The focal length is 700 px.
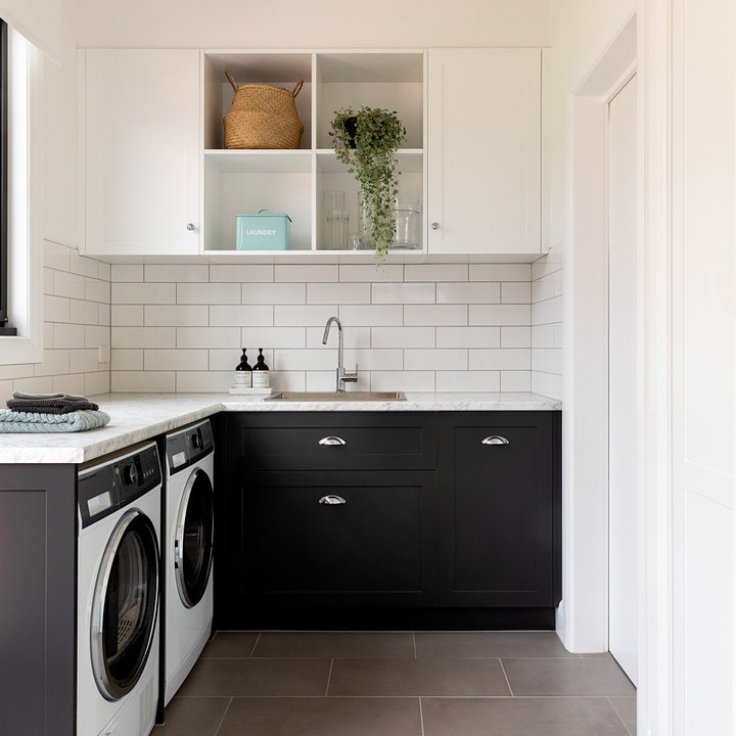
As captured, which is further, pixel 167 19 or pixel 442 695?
pixel 167 19

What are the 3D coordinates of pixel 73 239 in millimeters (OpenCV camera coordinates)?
(-1257, -547, 2971)

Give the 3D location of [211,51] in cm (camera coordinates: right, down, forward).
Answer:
(-67, -136, 300)

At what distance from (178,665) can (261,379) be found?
1351 millimetres

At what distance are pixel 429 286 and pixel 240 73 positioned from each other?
1.33 meters

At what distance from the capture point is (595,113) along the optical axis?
267cm

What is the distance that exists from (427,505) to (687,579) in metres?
1.25

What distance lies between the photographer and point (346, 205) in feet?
11.0

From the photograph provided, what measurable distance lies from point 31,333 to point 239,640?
1427 mm

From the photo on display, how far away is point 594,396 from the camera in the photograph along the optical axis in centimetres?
268

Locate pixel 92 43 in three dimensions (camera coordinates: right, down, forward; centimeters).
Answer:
(-118, -139, 300)

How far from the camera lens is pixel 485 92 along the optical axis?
299cm

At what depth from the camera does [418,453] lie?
2801mm

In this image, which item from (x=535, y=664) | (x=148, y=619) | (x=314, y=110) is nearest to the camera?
(x=148, y=619)

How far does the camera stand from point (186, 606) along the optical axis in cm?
234

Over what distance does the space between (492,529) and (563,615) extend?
43 cm

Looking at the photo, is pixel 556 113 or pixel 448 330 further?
pixel 448 330

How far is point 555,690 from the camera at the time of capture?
2.37 meters

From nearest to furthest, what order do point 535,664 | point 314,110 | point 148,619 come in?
point 148,619, point 535,664, point 314,110

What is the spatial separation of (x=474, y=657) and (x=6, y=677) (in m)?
1.67

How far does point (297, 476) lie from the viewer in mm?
2801

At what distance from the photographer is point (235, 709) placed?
223 cm
